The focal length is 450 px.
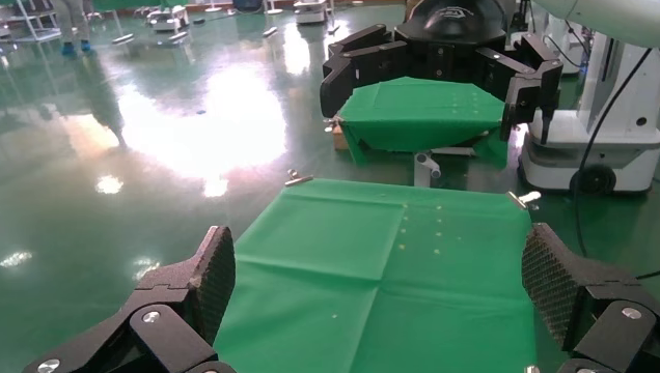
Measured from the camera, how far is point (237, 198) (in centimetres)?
263.4

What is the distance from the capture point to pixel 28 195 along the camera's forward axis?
275.2 centimetres

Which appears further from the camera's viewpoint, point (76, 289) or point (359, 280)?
point (76, 289)

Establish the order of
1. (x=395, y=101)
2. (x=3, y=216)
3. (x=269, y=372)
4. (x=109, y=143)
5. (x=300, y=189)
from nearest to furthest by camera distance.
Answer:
(x=269, y=372) < (x=300, y=189) < (x=395, y=101) < (x=3, y=216) < (x=109, y=143)

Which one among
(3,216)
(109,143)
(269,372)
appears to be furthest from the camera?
(109,143)

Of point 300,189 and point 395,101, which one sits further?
point 395,101

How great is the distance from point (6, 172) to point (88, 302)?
1.61 meters

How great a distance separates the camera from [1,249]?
229.2 centimetres

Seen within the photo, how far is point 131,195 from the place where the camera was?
8.886ft

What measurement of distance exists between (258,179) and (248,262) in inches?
76.22

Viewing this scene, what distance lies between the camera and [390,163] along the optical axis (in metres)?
2.20

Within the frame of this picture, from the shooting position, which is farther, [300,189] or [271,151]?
[271,151]

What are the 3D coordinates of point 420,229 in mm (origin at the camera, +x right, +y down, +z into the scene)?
(199, 95, 979)

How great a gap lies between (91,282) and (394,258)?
1.70m

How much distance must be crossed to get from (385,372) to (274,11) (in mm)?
7300

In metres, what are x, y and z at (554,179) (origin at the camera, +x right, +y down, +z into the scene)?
(1.249, -0.037, 2.461)

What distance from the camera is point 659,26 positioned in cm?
50.3

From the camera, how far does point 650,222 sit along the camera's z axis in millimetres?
2053

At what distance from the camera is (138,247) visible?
2.27m

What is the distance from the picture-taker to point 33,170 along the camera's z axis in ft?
9.89

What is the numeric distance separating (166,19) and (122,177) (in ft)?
14.46

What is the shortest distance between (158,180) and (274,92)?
1.64 meters

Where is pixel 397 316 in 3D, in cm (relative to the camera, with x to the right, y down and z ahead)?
(11.6, 22.3, 75.7)
